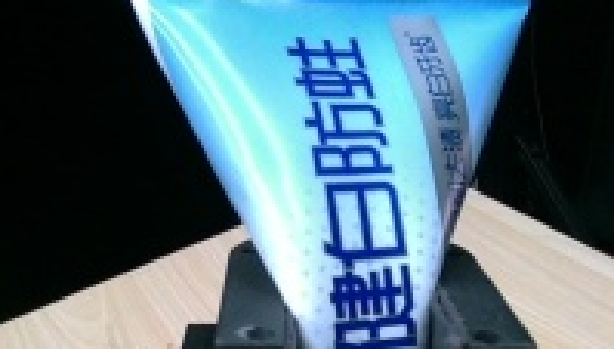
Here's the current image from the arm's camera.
camera depth of the tube at <353, 223>: 86 mm.
estimated depth of pixel <291, 276>: 83 mm.
straight-line distance the tube at <353, 223> to pixel <307, 273>: 9 mm.
